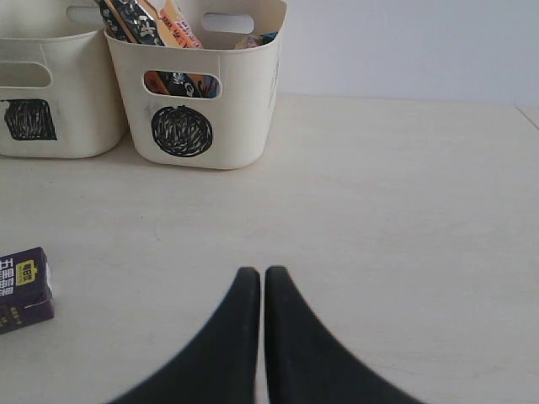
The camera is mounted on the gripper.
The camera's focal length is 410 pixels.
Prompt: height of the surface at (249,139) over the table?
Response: 3.9 centimeters.

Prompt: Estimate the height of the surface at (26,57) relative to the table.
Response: 12.8 centimeters.

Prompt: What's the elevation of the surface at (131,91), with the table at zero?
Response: 9.3 centimeters.

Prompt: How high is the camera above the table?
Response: 27.0 centimeters.

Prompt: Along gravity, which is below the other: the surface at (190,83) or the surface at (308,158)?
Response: The surface at (308,158).

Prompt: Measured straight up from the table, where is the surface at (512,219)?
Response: 0.0 centimeters.

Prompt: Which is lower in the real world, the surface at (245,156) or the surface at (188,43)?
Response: The surface at (245,156).

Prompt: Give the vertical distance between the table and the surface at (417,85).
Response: 2.8 centimeters.

